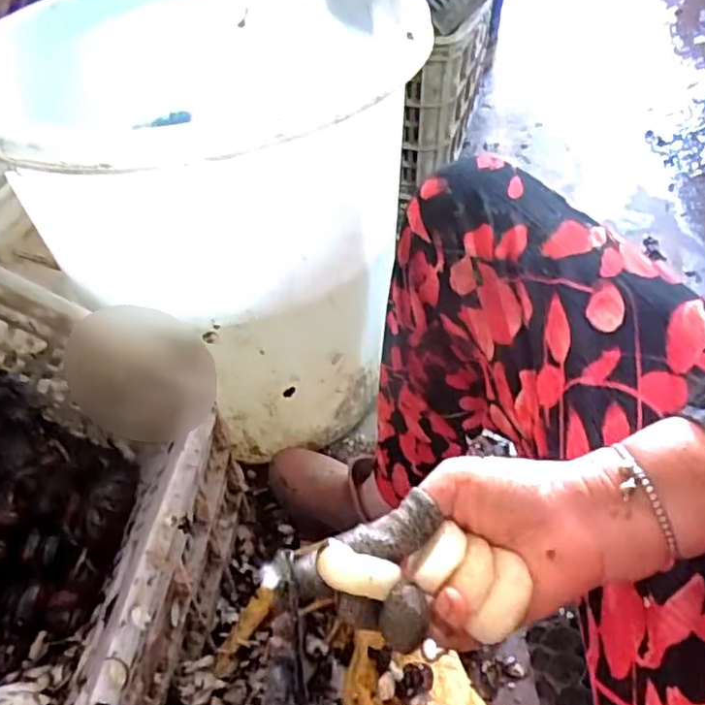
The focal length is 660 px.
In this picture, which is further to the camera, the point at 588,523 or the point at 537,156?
the point at 537,156

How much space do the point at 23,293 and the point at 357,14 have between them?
19.17 inches

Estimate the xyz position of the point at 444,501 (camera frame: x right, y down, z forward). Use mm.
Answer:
(44, 72, 318)

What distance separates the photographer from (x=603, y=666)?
1.072ft

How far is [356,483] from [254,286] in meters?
0.250

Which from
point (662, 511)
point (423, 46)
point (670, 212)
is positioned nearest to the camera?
point (662, 511)

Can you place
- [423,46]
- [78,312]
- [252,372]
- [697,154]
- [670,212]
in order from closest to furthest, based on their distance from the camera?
[78,312], [423,46], [252,372], [670,212], [697,154]

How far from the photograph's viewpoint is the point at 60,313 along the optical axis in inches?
19.96

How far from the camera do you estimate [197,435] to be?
51.2cm

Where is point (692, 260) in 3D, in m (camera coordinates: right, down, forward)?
(0.585, -0.159, 1.148)

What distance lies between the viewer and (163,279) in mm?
588

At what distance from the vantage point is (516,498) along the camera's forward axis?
31.3 cm

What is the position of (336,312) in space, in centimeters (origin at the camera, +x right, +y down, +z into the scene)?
(-1.8, -4.2, 69.9)

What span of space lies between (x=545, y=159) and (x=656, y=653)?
1.251m

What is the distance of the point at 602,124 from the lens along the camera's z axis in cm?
146.9

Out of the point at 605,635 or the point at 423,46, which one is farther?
the point at 423,46

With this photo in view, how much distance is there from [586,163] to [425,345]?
1.015 m

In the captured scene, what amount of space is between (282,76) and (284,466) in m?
0.500

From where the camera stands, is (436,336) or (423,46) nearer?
(436,336)

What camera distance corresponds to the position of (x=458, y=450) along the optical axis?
1.978 ft

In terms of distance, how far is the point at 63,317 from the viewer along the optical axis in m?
0.510

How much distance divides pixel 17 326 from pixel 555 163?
1179 mm

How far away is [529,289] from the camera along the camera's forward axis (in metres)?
0.425
